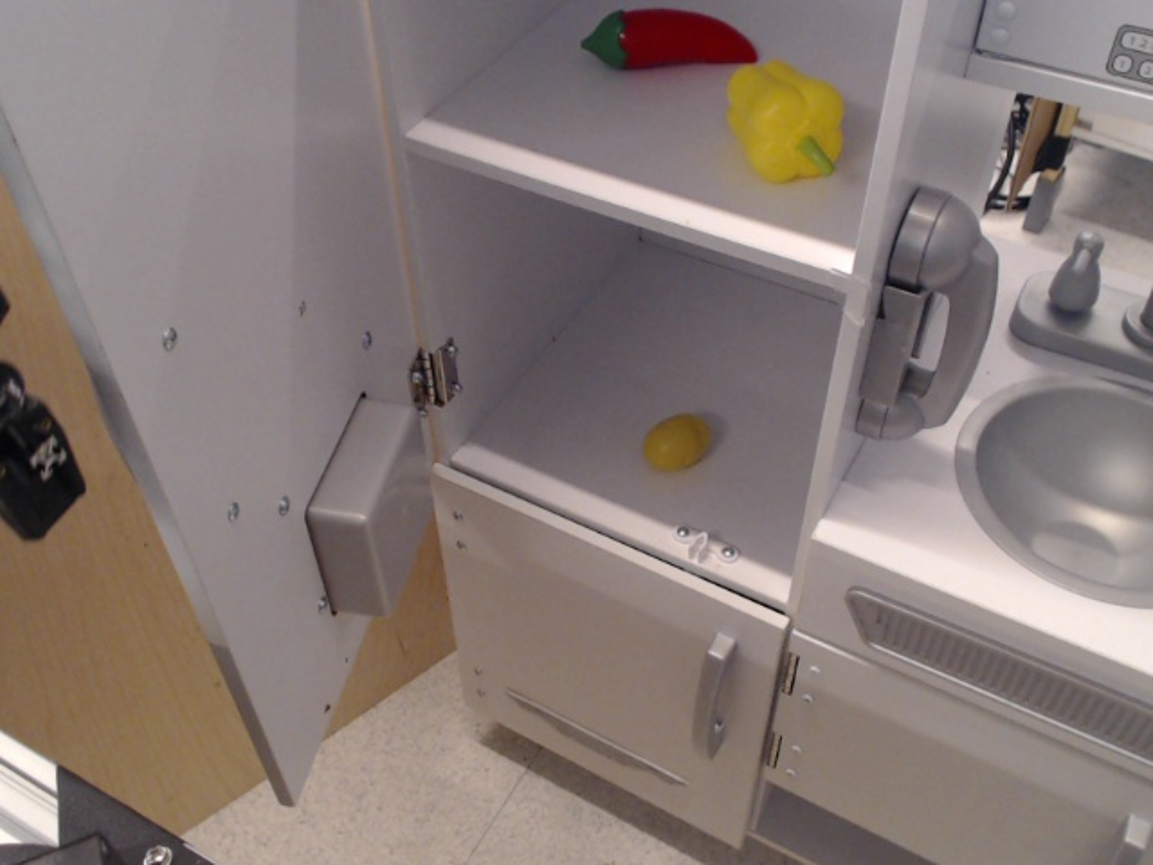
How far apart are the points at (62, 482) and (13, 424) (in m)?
0.05
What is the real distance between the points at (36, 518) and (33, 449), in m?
0.04
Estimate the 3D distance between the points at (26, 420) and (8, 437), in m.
0.01
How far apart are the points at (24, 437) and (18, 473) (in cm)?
1.7
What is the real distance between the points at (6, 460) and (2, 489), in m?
0.01
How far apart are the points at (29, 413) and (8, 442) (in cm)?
1.1
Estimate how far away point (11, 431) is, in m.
0.33
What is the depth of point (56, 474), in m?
0.37
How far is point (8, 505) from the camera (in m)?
0.35
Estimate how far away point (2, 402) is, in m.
0.32
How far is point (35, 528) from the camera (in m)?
0.36
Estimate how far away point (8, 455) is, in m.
0.34
